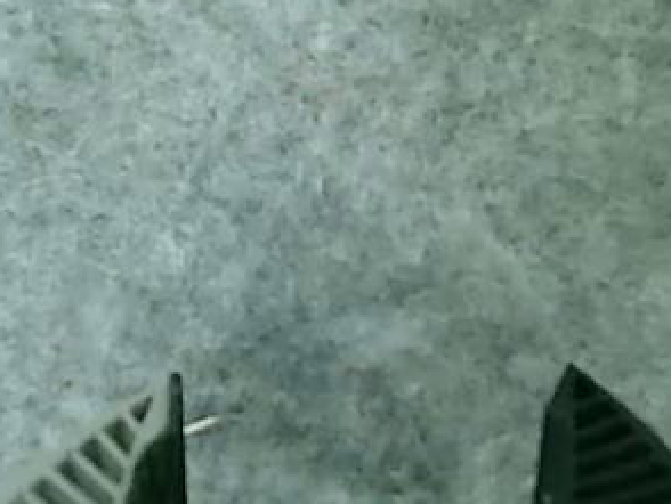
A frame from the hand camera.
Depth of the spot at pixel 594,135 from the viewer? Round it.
13 cm
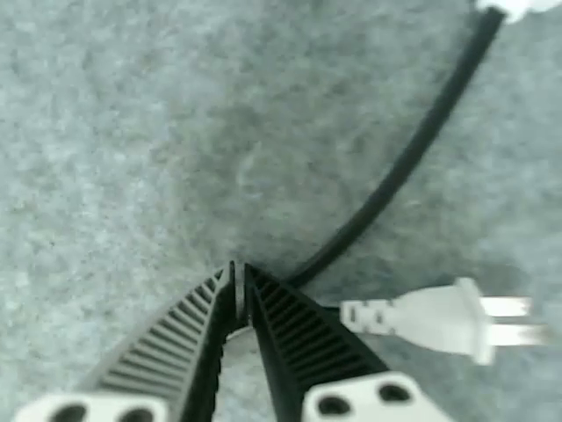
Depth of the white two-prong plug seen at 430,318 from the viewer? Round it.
12 cm
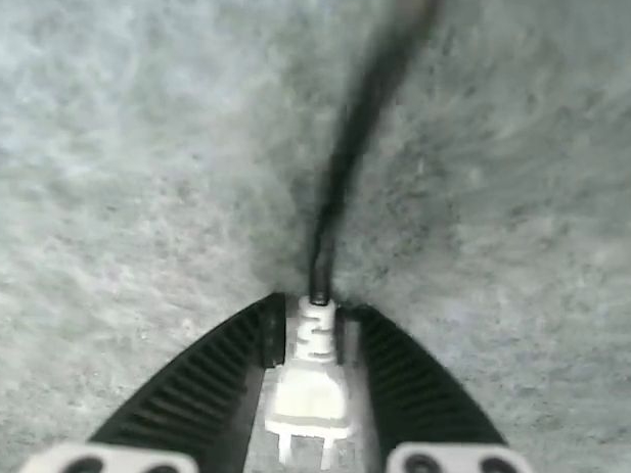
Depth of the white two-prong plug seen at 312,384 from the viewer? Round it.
12 cm
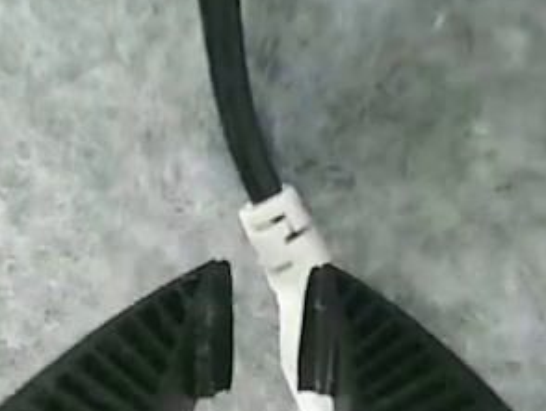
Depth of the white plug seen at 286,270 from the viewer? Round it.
13 cm
